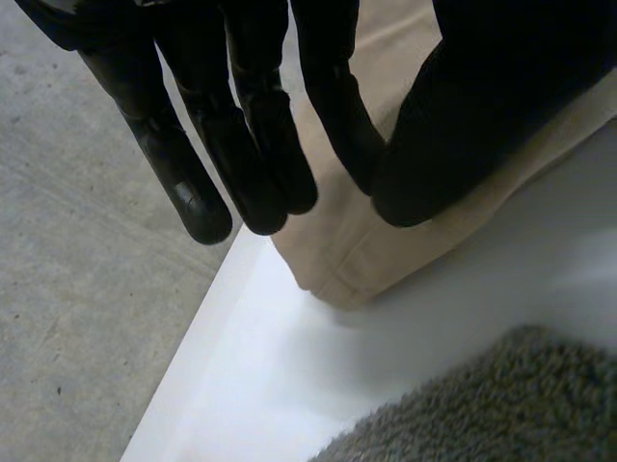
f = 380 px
Please tell me whether the surface at (214,98) or the surface at (31,109) is farther from the camera.
the surface at (31,109)
Please tell me the depth of the surface at (49,361) as seen from the camera. Answer in mm. Roughly is fine.
434 mm
Estimate the real-world distance between the surface at (162,260) and the surface at (49,361). Answer in mm. Roughly is fine.
173 mm
How far away from the viewer does the surface at (182,342) sit? Answer in mm. Roughly is fine.
508 mm
Looking at this photo, what's the depth of the surface at (125,313)? Answer in mm. Roughly is fine.
487 mm
How far is the surface at (162,260) from where the picture was taken? Answer in mm. Roughly is fine.
525 mm
Could you estimate how far the surface at (76,257) is from the camera? Answer in mm. Roughly is fine.
472 mm
